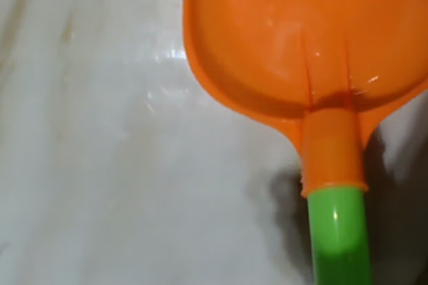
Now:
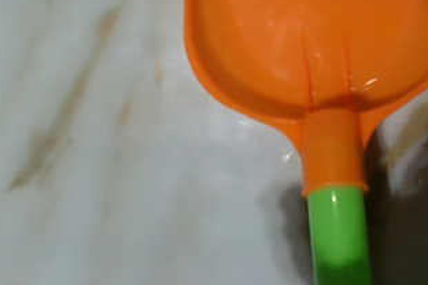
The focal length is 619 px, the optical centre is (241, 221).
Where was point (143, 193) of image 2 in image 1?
[93, 116]
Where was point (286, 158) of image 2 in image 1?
hidden
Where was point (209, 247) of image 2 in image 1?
[164, 168]
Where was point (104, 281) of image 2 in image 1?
[62, 211]
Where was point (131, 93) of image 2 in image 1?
[72, 11]
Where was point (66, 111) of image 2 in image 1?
[7, 35]
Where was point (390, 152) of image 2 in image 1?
hidden
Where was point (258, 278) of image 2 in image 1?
[216, 197]
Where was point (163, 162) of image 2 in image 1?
[111, 81]
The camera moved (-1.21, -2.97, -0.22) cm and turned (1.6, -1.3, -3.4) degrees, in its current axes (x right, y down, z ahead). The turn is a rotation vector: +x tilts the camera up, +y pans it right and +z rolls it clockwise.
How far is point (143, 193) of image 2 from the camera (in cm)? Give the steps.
In image 1: (93, 116)
Lens distortion: small
Corrected for the turn = (93, 116) rotated by (-1.6, 1.3, 3.4) degrees = (114, 126)
Shift in y = 126 - 193 = -67 px
Pixels from centre = 126 - 221 = -95 px
Depth = (focal length · move down - pixels from centre · move ahead) / shift = (619 · (-2.97) - (-95) · (-0.22)) / (-67) = (-1838.43 - 20.9) / (-67) = -1859.33 / (-67) = 27.8 cm
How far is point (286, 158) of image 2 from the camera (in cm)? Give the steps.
In image 1: hidden, so can't triangulate
Depth by eye ≈ 26.5 cm
